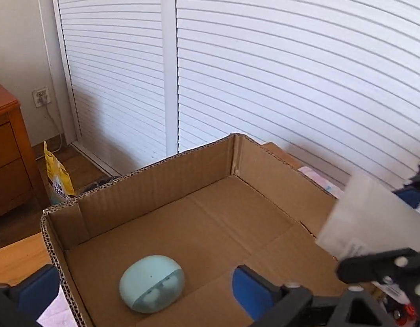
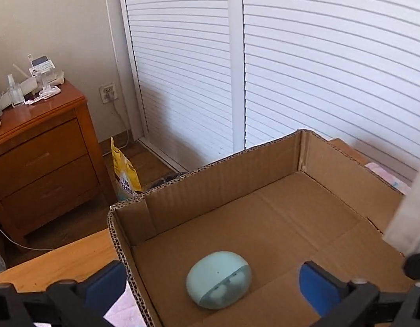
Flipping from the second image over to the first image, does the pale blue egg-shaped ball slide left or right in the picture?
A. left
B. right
A.
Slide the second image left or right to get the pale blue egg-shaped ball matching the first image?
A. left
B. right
A.
